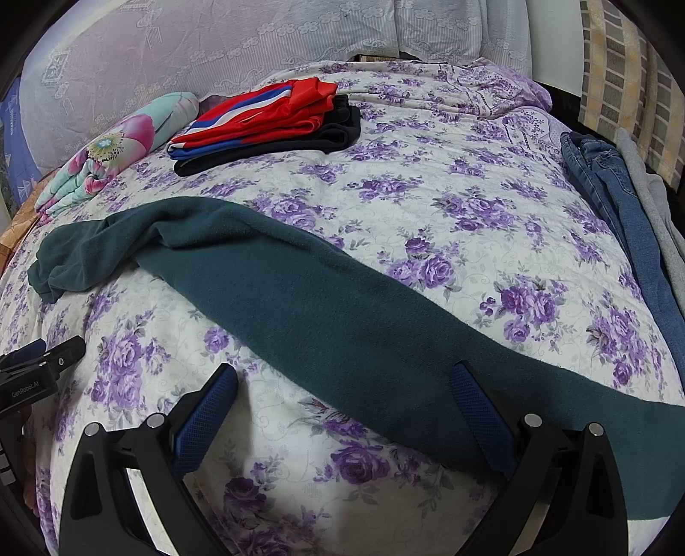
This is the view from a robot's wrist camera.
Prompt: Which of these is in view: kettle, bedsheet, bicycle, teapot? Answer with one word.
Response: bedsheet

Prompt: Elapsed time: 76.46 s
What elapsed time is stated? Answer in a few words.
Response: 76.46 seconds

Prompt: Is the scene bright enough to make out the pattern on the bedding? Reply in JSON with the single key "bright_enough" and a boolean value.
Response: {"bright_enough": true}

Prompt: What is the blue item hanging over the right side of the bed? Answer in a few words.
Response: a pair of blue jeans

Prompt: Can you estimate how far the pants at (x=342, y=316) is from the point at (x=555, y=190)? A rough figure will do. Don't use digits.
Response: Three hundred eleven millimetres.

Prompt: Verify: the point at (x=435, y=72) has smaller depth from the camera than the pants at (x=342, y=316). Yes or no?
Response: No.

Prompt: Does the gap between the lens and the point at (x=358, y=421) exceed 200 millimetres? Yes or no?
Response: No.

